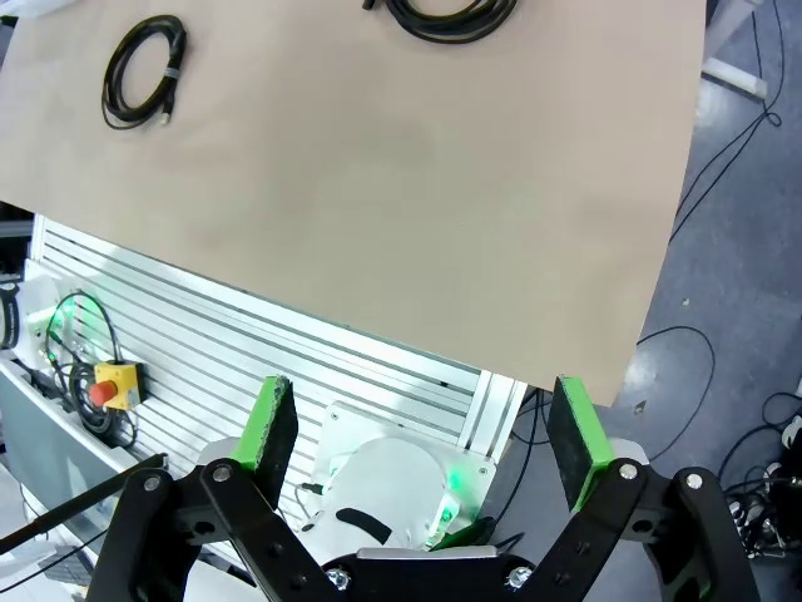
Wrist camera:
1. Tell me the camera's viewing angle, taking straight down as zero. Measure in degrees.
About 17 deg.
